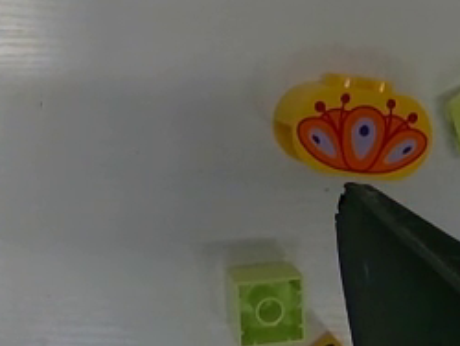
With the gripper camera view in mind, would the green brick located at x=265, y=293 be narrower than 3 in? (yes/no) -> yes
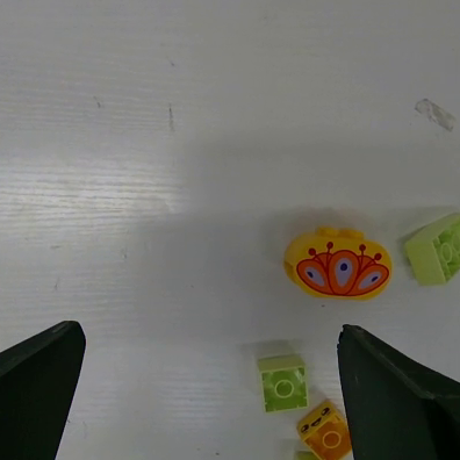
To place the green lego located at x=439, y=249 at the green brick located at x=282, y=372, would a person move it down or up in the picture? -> down
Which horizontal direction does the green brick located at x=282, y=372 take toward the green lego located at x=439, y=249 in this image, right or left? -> right
